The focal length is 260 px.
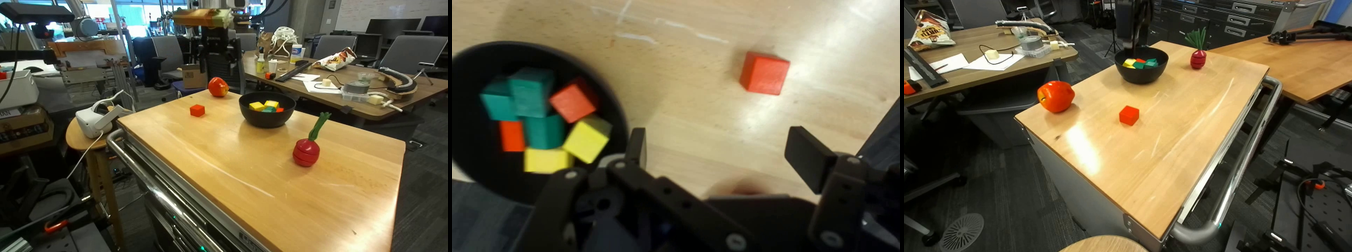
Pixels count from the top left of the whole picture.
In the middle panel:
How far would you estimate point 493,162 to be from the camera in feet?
0.906

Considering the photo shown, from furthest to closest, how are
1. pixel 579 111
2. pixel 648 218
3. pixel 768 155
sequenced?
1. pixel 768 155
2. pixel 579 111
3. pixel 648 218

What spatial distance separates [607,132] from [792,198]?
21.2 centimetres

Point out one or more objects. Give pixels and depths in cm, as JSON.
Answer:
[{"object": "black bowl", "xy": [497, 168], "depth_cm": 27.7}, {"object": "loose red block", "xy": [764, 75], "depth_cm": 26.2}]

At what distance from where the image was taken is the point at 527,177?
28.8 centimetres

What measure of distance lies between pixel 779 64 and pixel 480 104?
0.985 feet

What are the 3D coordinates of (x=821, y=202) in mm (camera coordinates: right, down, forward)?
(46, 24, 82)

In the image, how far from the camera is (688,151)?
32.9cm

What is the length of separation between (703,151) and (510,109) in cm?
21.5

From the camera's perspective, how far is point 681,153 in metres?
0.329

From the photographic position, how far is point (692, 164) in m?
0.337

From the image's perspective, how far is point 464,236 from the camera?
4.531 ft

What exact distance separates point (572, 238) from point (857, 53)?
1.089 ft

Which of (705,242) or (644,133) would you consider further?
(644,133)

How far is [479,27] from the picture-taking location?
0.861 ft

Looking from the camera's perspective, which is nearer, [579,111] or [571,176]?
[571,176]

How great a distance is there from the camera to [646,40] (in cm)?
27.1

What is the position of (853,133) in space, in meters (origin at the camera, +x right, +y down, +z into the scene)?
(0.225, 0.008, 0.327)
